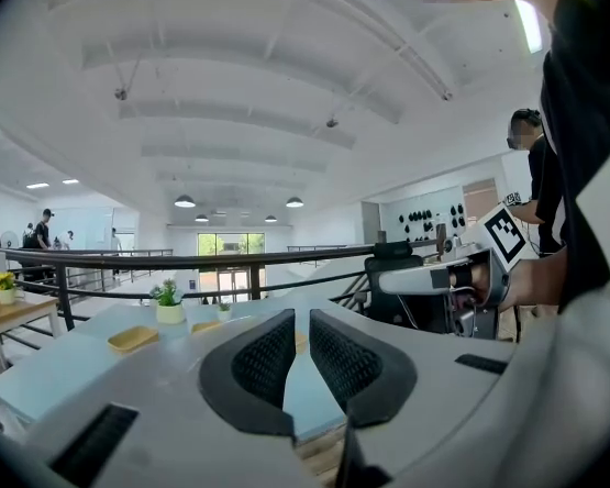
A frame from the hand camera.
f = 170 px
> Which is the more faraway one, pixel (320, 161) or pixel (236, 133)?
Pixel (320, 161)
> Which is the more faraway one, pixel (211, 166) or pixel (291, 380)?
Pixel (211, 166)
> Which is the more faraway one, pixel (388, 309) or pixel (399, 176)?
Pixel (399, 176)
> Tell me the distance from the camera to pixel (358, 170). A rough figure will do.
Approx. 4.0 m
> I need the actual distance from pixel (320, 161) to pixel (358, 170), not the on-screen one. A rough figure will do.
Approx. 1.4 m
> Measure the straight-line distance from pixel (388, 309) to pixel (291, 380). A rough figure will do.
Approx. 1.2 m
